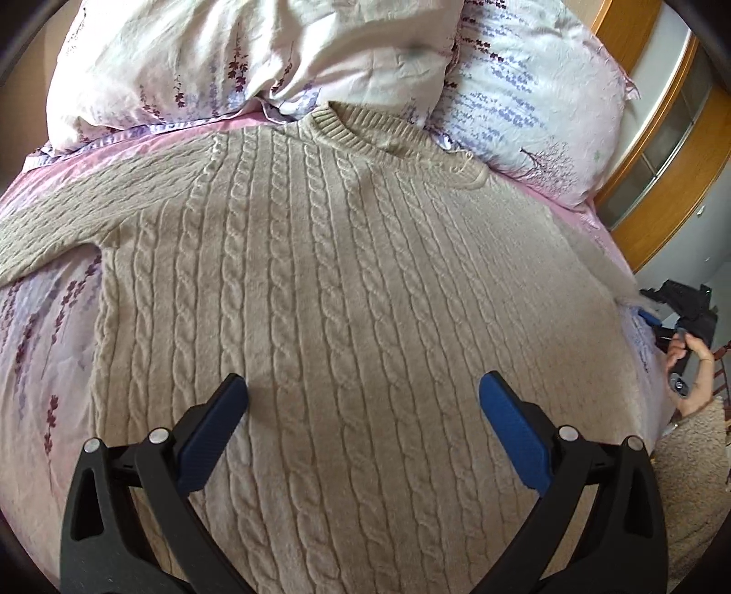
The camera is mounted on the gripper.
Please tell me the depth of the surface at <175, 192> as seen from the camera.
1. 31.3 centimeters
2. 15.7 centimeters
2
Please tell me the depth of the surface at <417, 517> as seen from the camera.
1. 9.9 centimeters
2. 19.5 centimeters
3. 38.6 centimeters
1
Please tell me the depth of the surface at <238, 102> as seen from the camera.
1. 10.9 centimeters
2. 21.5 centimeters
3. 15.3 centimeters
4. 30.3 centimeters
2
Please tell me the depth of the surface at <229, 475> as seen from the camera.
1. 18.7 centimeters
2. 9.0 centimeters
2
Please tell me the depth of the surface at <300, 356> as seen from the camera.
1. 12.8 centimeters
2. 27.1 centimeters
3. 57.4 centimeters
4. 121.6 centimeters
1
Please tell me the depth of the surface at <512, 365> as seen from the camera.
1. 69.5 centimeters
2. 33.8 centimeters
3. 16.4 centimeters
3
